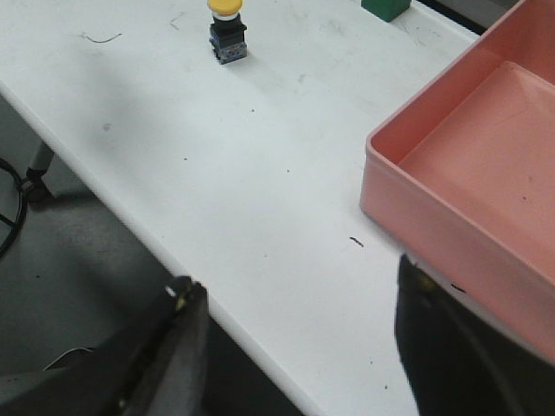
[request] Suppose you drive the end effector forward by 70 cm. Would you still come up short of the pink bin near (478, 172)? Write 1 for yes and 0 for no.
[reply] 0
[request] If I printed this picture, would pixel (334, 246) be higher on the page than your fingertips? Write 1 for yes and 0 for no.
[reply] 1
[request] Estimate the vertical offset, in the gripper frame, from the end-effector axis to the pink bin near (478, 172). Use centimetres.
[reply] down 9.0 cm
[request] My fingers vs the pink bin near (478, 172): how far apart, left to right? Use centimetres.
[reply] right 19.0 cm
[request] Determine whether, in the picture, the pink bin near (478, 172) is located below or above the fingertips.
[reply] above
